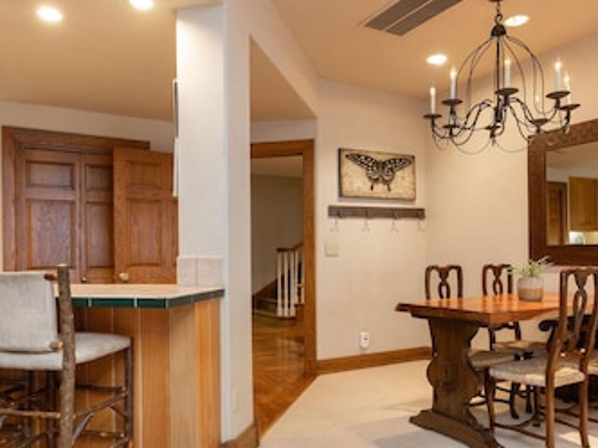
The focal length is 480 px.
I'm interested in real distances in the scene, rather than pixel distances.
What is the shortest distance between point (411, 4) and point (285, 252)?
4.53 m

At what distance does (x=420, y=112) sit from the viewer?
4.93 meters

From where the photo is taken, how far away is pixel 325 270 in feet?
13.9

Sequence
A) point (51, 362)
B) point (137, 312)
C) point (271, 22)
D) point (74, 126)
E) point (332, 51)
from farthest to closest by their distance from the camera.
point (74, 126) → point (332, 51) → point (271, 22) → point (137, 312) → point (51, 362)

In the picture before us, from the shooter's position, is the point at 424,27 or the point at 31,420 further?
the point at 424,27

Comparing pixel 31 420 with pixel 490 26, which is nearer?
pixel 31 420

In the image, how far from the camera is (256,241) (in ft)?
27.9

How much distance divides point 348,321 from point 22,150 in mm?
3211

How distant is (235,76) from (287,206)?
6.26 meters

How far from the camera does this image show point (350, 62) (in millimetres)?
4024

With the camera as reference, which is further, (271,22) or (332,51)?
(332,51)

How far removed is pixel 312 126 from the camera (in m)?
4.32

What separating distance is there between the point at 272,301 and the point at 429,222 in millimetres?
3701

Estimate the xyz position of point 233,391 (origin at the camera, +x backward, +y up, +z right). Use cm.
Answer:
(-238, -85, -32)

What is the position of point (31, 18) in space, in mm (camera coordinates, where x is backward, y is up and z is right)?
(-2813, 1113, -1449)

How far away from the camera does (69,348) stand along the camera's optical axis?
1.79 m

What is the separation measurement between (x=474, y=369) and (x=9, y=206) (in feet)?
12.8

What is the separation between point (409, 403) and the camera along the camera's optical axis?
3275 mm

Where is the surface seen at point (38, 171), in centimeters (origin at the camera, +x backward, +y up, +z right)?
(-439, 44, -225)

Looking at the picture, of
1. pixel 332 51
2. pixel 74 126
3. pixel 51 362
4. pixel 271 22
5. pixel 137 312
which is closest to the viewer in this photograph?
pixel 51 362

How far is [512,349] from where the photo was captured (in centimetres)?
278

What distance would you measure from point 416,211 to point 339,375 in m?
1.80

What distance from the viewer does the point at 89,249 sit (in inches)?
175
